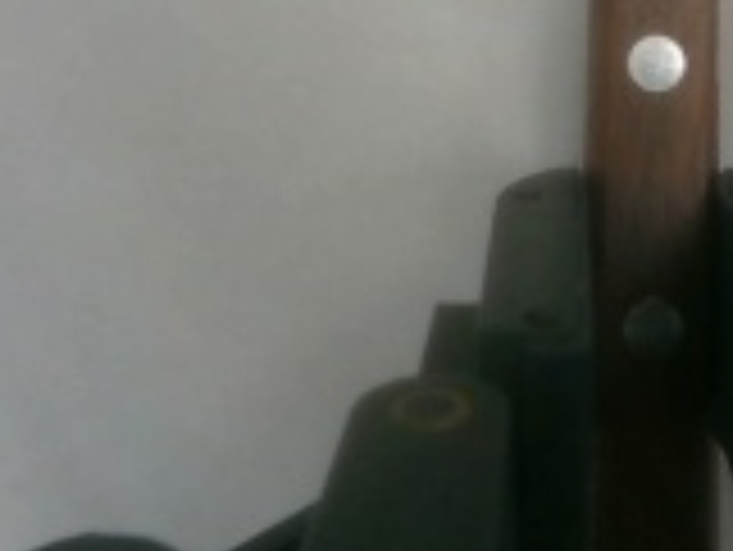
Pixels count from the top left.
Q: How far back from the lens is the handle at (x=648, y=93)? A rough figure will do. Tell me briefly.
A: It's roughly 8 cm from the lens.
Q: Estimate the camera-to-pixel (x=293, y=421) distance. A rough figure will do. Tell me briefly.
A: 13 cm.
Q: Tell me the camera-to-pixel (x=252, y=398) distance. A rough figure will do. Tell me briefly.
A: Estimated at 13 cm.
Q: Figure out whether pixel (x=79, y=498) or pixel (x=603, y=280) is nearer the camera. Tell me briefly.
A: The closer one is pixel (x=603, y=280).
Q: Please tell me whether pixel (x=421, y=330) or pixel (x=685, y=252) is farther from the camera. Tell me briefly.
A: Pixel (x=421, y=330) is further.
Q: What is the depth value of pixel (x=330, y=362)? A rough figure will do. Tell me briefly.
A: The camera is 13 cm from pixel (x=330, y=362).
